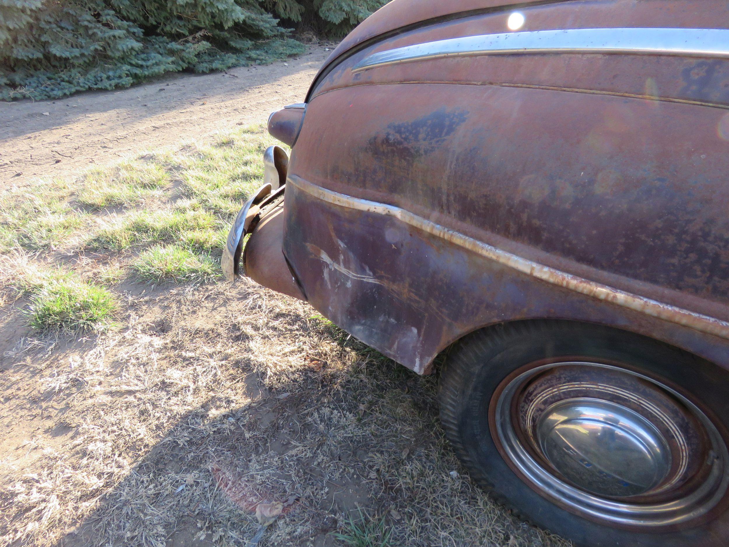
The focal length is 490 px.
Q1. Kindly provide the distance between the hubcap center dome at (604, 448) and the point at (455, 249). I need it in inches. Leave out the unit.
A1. 13.7

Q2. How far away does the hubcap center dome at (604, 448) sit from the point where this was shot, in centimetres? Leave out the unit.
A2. 67.7

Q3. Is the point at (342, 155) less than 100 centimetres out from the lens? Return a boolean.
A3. true

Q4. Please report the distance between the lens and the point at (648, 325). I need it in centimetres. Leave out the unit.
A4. 53.8

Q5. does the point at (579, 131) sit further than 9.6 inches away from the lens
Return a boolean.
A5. true

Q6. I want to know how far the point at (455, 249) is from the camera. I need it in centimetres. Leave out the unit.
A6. 64.6

